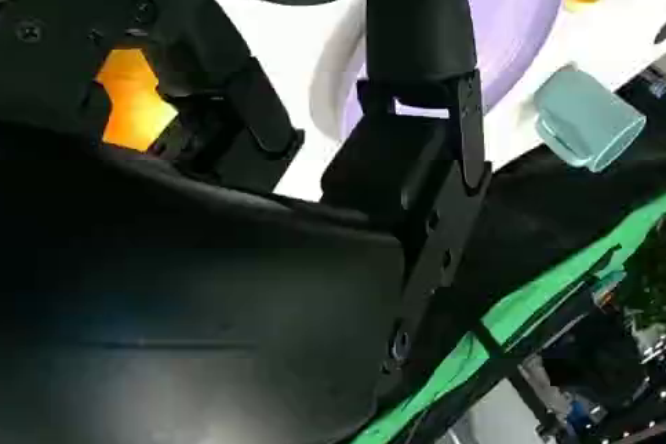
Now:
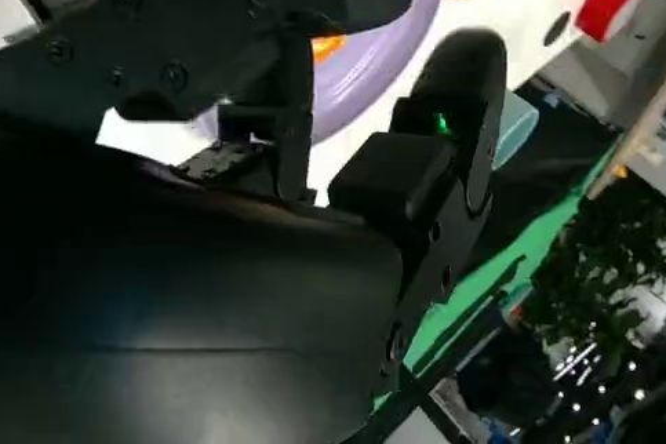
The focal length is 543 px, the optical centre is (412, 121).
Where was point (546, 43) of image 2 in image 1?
[657, 41]
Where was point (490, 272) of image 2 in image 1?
[584, 260]
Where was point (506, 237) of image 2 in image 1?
[602, 229]
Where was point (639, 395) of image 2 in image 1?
out of view
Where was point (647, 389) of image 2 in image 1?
out of view
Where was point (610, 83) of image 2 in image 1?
out of view
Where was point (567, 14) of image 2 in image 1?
out of view
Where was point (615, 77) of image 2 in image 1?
out of view
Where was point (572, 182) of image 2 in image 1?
out of view
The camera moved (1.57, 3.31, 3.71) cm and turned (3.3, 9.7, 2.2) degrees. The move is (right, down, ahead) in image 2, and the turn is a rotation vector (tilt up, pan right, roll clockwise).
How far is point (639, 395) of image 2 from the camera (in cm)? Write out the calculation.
Match in image 1: out of view, so can't triangulate
Depth ≈ 480.8 cm
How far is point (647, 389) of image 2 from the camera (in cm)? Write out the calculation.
Match in image 1: out of view, so can't triangulate
Depth ≈ 476.1 cm
